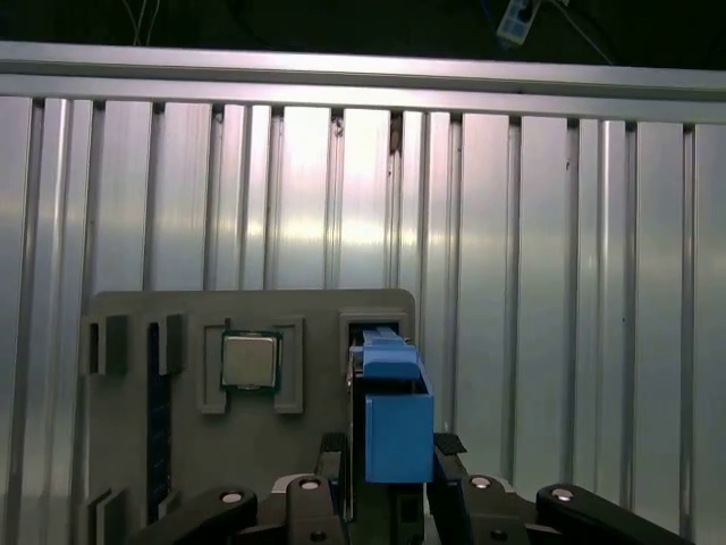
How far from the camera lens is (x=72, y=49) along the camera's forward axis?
0.982ft

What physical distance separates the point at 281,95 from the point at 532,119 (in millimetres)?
170

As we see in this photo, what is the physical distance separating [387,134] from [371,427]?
219 millimetres

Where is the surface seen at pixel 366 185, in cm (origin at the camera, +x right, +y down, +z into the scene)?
(0.4, -6.1, 30.0)

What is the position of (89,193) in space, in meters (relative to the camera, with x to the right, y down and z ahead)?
(-0.182, -0.056, 0.299)

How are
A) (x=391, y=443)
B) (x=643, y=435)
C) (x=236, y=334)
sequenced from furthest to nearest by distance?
1. (x=643, y=435)
2. (x=236, y=334)
3. (x=391, y=443)

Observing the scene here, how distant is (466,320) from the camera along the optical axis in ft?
0.975

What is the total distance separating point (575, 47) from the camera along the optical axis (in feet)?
3.798

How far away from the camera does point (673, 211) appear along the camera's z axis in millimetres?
302

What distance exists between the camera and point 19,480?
0.290m

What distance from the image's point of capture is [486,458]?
0.963ft

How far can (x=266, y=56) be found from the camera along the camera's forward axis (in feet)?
0.992

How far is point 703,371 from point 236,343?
1.009 feet

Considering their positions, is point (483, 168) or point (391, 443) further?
point (483, 168)

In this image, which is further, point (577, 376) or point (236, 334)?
point (577, 376)

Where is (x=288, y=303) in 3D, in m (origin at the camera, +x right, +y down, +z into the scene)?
(-0.046, 0.017, 0.287)

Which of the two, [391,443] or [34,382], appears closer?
[391,443]

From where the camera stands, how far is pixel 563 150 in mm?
303

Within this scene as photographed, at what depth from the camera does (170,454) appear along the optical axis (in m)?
0.283

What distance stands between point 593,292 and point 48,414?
369mm

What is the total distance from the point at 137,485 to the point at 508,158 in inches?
12.64

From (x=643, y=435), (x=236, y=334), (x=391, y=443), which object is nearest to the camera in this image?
(x=391, y=443)

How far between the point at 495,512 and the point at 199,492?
24.1 centimetres
